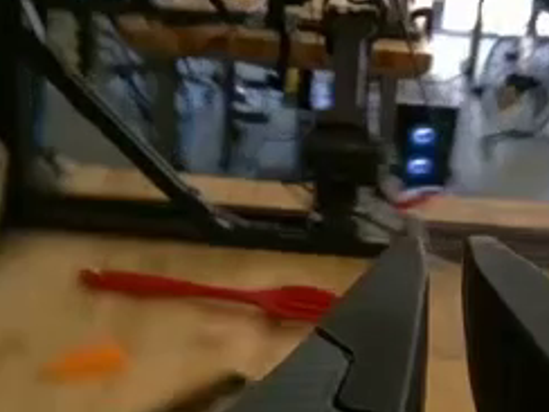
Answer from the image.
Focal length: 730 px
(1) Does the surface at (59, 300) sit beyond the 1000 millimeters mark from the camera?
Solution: no
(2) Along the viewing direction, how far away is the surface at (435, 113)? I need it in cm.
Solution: 244.7 centimeters
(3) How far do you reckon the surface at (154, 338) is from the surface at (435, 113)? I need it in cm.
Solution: 191.6 centimeters
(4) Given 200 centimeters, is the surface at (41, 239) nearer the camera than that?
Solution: yes
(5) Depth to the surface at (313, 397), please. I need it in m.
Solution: 0.064 meters
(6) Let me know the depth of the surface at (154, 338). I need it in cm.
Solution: 70.2 centimeters
